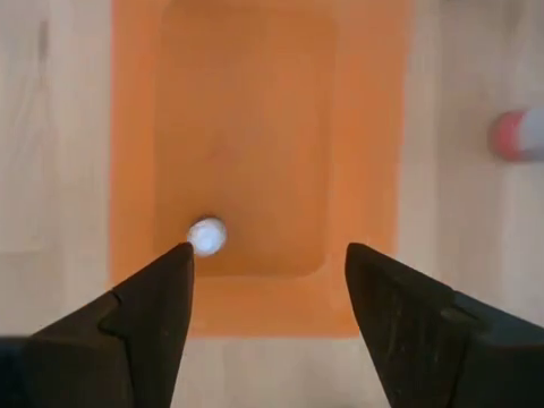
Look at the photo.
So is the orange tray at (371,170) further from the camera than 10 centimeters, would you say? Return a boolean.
true

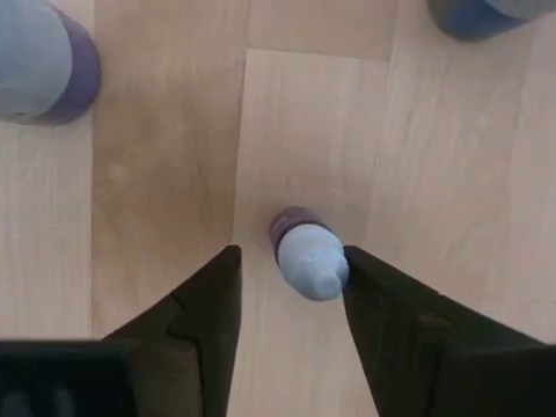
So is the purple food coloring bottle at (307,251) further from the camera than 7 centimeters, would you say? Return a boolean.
true

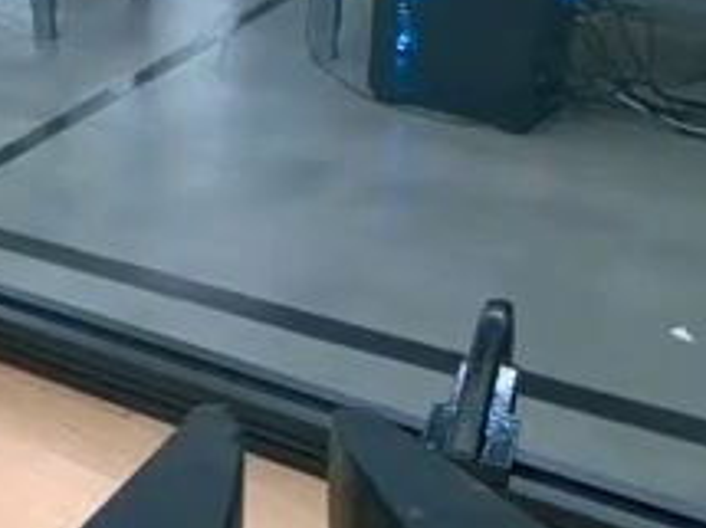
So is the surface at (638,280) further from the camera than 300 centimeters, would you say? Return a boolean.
false

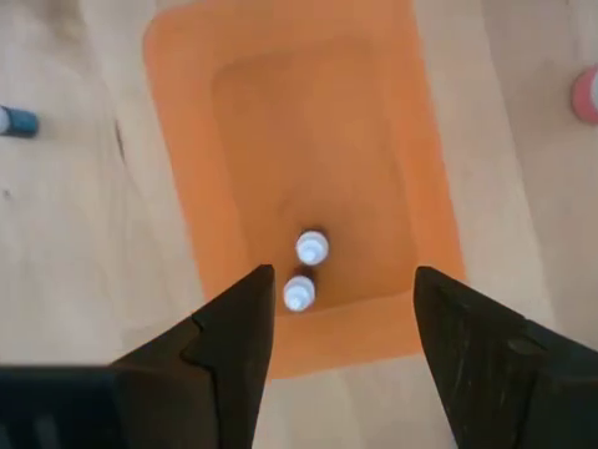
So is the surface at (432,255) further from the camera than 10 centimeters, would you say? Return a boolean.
true

